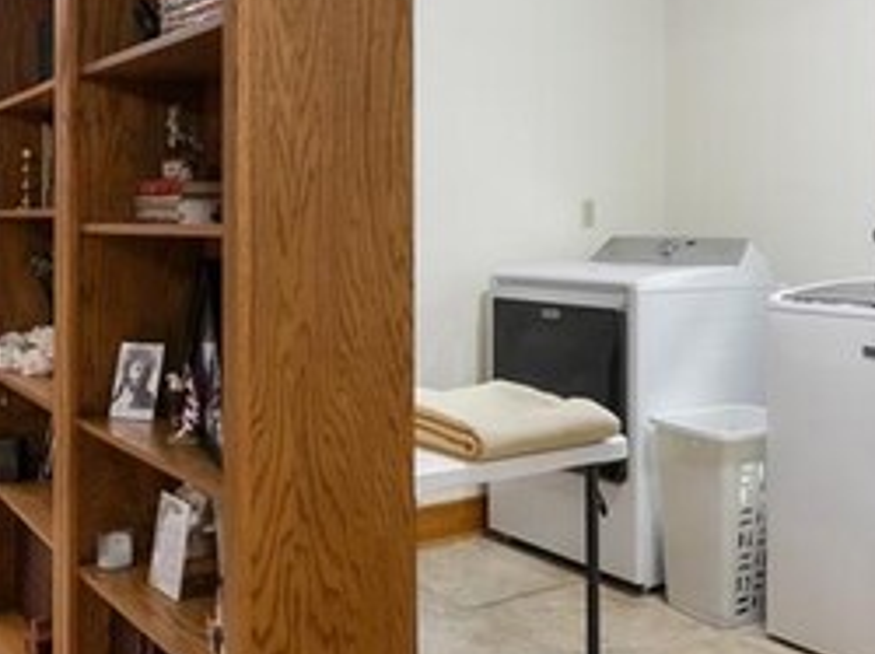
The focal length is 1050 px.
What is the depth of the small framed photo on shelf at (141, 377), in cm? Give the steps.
Edges: (144, 341), (130, 423)
True span ~ 16.4 cm
Apparent span = sqrt((144 - 130)**2 + (423 - 341)**2) = 83 px
Distance = focal length * true span / apparent span = 1050 * 16.4 / 83 = 207.5 cm
